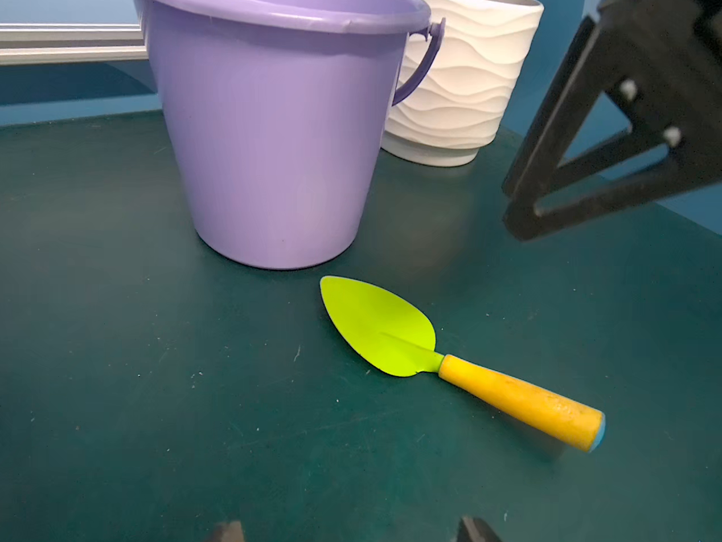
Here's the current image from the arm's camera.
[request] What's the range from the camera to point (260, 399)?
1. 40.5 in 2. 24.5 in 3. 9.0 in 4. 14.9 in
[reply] 3
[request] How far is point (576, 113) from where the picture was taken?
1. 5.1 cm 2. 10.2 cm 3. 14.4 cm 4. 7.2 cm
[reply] 3
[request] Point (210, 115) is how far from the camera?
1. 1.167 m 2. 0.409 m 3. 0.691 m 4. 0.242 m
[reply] 4
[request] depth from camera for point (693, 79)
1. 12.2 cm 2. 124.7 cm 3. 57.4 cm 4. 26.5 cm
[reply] 1
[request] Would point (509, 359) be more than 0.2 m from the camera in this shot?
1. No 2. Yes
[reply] 2
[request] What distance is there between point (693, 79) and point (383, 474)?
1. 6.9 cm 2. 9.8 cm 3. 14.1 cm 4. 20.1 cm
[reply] 4
